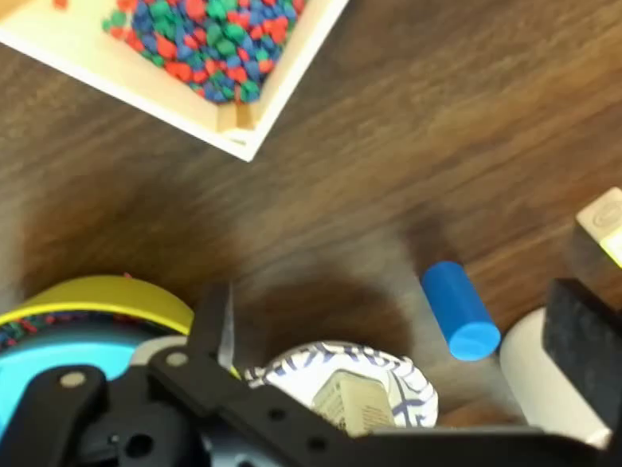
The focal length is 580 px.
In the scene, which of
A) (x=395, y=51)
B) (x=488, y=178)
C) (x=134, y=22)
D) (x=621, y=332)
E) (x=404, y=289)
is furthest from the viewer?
(x=404, y=289)

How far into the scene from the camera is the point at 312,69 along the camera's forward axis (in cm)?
29.8

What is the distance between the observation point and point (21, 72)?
0.284m

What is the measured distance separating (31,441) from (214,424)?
29 mm

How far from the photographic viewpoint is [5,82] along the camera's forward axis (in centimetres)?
28.5

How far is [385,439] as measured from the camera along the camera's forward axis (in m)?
0.095

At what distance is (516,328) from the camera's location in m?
0.402

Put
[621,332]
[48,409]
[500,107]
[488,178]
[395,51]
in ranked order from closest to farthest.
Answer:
1. [48,409]
2. [621,332]
3. [395,51]
4. [500,107]
5. [488,178]

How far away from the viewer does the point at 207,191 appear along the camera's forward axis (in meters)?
0.330

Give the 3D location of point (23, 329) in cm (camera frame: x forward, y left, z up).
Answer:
(30.8, 15.5, -5.2)

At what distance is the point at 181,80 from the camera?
0.295m

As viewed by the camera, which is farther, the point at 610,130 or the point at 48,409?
the point at 610,130

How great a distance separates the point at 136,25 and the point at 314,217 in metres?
0.143

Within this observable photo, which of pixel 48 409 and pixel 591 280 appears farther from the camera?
pixel 591 280

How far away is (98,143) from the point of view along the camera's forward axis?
30.7 centimetres

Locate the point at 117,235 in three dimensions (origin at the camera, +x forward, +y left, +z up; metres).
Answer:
(0.339, 0.114, -0.001)

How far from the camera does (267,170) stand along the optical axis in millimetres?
327

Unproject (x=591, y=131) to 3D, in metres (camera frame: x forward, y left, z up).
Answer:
(0.332, -0.155, 0.057)

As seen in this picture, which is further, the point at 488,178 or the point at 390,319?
the point at 390,319

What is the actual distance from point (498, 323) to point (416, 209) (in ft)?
0.380

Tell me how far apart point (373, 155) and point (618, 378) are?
213 millimetres

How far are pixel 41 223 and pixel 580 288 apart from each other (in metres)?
0.287

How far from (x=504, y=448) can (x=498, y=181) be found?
0.268m
